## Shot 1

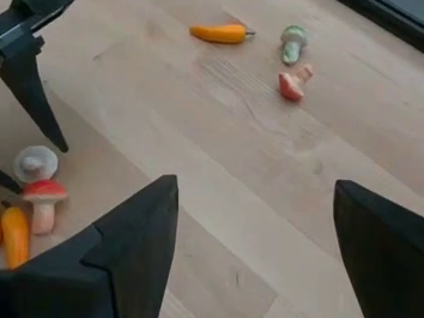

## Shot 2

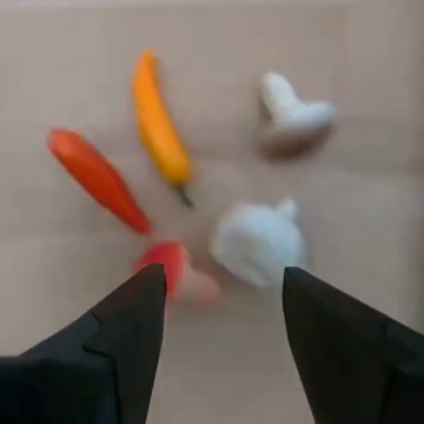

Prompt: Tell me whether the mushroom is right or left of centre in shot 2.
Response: Right.

